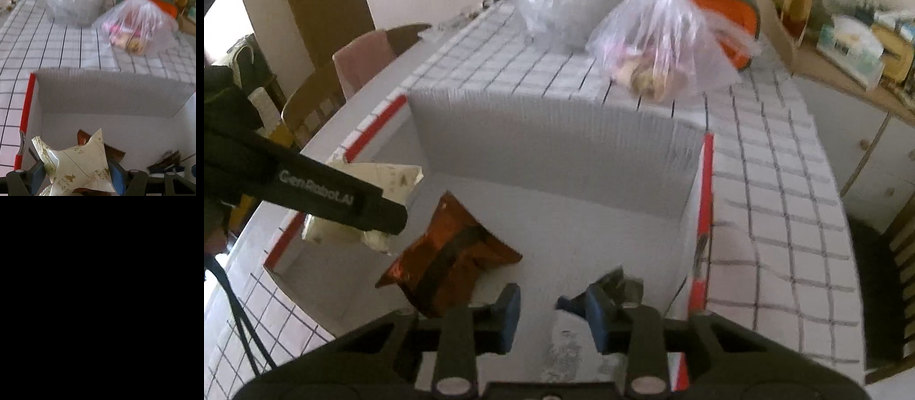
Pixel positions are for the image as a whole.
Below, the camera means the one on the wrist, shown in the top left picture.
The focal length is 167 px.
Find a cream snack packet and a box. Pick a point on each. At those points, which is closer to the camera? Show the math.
Cream snack packet: at (76, 170), depth ≈ 12.6 cm
Box: at (101, 90), depth ≈ 24.8 cm
Comparison: 12.6 < 24.8
Closer: cream snack packet
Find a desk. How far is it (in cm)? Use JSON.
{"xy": [0, 85], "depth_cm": 32.9}
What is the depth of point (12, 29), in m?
0.428
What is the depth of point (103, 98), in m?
0.265
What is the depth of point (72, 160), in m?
0.129
